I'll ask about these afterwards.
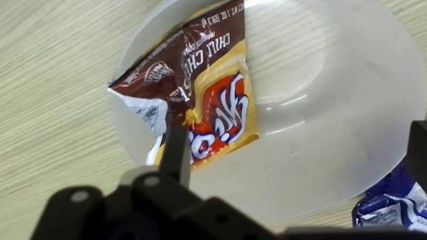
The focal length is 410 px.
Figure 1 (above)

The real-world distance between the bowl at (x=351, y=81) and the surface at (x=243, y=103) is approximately 9 centimetres.
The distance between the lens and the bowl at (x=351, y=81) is 33 centimetres.
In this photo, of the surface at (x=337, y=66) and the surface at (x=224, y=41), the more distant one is the surface at (x=337, y=66).
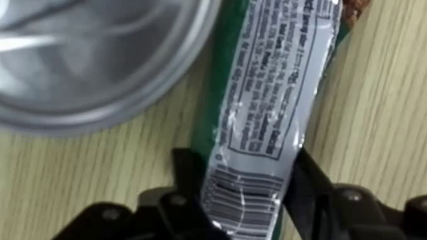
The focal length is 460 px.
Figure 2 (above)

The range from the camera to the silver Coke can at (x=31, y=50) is 7 centimetres.
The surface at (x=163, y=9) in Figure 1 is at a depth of 22 centimetres.
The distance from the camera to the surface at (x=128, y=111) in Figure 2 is 7 centimetres.
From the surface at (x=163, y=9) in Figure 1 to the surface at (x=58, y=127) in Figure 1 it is 22 centimetres.
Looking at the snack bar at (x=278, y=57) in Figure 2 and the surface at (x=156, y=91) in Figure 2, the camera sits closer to the surface at (x=156, y=91) in Figure 2.
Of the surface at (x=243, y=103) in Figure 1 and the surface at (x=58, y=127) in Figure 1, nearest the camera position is the surface at (x=243, y=103) in Figure 1.
